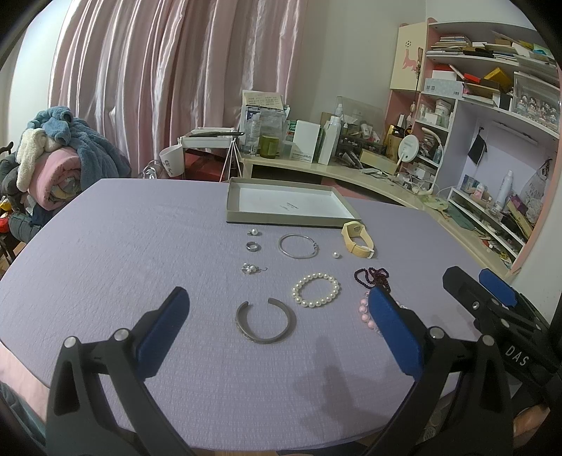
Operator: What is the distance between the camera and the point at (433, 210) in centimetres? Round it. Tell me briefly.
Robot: About 77 centimeters from the camera.
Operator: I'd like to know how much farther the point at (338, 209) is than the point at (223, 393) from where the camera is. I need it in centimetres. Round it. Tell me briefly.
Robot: Approximately 39 centimeters.
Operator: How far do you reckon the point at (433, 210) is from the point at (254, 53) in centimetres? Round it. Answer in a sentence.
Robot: It comes to 120 centimeters.
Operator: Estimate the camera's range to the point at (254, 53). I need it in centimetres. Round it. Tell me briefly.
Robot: Approximately 88 centimeters.
